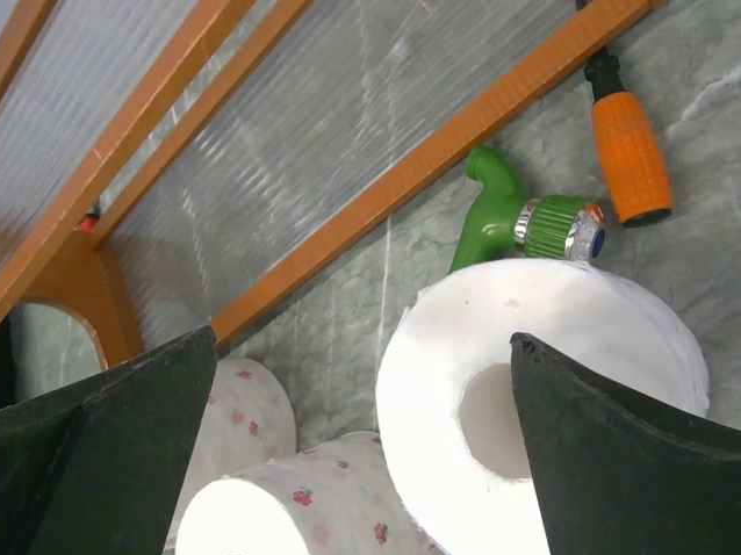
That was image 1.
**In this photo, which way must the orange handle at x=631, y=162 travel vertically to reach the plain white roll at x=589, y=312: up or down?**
down

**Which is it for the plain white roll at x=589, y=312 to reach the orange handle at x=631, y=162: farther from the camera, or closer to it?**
farther

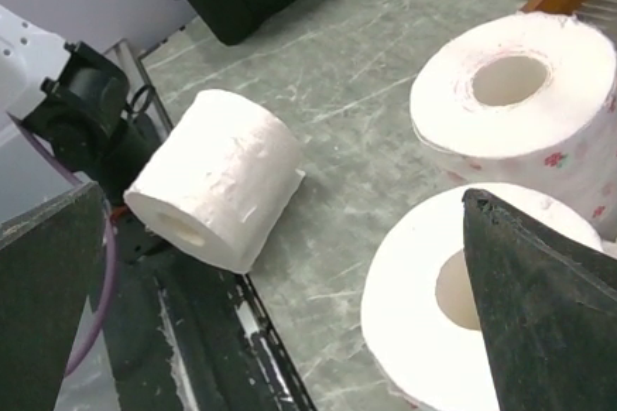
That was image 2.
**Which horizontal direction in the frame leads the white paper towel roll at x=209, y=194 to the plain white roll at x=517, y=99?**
right

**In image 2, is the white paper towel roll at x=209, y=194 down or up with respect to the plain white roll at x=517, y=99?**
down

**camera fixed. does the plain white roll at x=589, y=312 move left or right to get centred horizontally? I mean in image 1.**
left

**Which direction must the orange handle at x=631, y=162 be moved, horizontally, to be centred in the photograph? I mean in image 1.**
left

